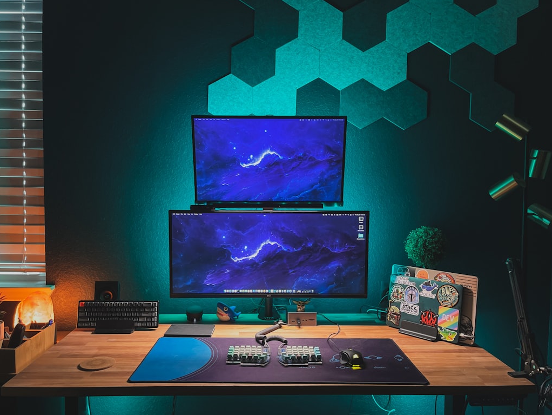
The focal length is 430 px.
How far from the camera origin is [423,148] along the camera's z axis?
7.18ft

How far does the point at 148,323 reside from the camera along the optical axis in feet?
6.35

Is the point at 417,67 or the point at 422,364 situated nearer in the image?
the point at 422,364

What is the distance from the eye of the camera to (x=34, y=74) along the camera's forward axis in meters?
2.14

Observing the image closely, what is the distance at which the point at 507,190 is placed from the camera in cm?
185

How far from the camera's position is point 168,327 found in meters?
1.96

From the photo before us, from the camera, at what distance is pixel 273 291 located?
1978 mm

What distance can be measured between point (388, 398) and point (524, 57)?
1.88 metres

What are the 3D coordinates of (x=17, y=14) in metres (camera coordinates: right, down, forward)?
(-1.29, -0.96, 2.13)

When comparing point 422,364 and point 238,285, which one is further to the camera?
point 238,285

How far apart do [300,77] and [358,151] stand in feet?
1.56

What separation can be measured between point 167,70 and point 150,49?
130 mm

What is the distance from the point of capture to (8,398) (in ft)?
5.43

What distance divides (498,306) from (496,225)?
0.42m

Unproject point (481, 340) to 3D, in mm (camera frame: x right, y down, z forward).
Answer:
(1062, 687, 2230)

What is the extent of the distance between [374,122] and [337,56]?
0.38 meters

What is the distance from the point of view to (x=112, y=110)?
2.12 m

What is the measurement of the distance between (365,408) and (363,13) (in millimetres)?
2012

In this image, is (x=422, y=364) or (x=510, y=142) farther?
(x=510, y=142)

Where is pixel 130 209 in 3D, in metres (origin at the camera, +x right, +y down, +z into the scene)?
(-0.73, 0.01, 2.15)

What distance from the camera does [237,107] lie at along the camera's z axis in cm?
213
